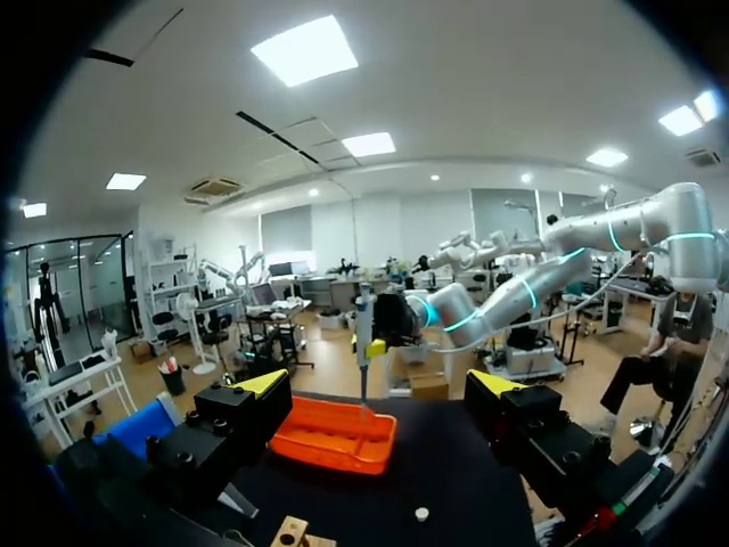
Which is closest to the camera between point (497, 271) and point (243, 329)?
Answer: point (243, 329)
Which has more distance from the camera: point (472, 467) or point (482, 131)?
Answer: point (482, 131)
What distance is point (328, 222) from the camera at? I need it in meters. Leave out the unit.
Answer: 5.30
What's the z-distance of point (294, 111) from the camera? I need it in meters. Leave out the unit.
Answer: 1.75
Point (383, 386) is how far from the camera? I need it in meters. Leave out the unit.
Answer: 2.07
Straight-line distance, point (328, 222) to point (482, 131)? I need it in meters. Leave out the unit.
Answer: 3.84
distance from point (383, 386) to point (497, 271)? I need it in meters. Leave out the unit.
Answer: 3.32
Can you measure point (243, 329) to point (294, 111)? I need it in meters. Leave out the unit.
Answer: 3.40
